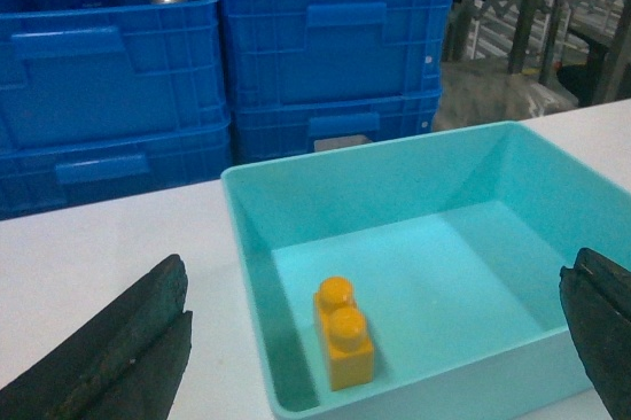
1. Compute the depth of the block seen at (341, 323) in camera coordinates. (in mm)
Roughly 312 millimetres.
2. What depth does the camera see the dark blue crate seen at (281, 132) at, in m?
Roughly 0.664 metres.
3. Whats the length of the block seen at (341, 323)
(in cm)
Roughly 7.6 centimetres.
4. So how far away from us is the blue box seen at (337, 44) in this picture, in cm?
Roughly 62.5 centimetres.
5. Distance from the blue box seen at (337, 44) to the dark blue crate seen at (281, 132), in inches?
Roughly 5.8 inches.
